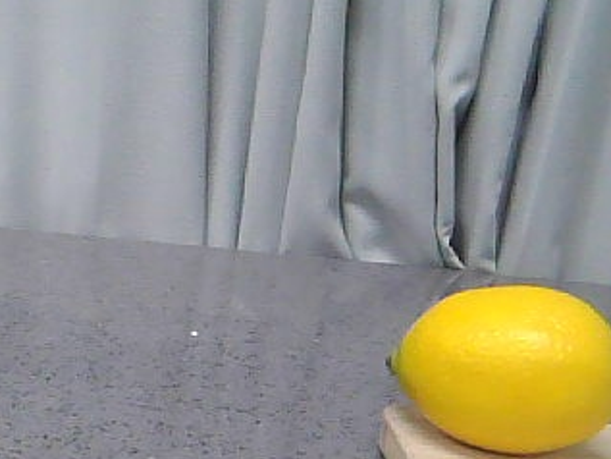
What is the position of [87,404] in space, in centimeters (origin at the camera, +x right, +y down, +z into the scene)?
(-9.8, 7.9, 41.8)

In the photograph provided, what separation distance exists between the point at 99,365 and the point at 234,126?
0.29m

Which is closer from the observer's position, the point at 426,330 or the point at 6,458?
the point at 6,458

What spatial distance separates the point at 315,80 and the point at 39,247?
0.23m

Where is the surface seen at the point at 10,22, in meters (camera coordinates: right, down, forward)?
(-0.214, -0.151, 0.682)

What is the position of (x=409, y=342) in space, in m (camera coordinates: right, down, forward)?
(0.042, 0.046, 0.392)

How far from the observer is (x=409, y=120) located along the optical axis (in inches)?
28.11

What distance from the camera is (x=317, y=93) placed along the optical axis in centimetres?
70.0

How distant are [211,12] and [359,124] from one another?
0.454 feet

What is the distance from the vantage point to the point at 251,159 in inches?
28.09

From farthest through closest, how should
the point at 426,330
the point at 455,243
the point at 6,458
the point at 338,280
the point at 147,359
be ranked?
the point at 455,243, the point at 338,280, the point at 147,359, the point at 426,330, the point at 6,458

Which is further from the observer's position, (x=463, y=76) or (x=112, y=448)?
(x=463, y=76)

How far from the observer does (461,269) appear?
0.76 m

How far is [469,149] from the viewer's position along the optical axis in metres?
0.74

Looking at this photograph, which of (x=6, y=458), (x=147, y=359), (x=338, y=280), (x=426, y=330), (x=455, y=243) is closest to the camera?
(x=6, y=458)

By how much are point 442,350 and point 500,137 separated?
38.4cm

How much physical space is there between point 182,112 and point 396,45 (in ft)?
0.53

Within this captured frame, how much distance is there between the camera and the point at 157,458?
378 mm

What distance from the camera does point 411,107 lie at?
0.71m

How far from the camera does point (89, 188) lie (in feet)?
2.30

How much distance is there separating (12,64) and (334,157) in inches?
9.78

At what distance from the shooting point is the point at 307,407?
45.1cm
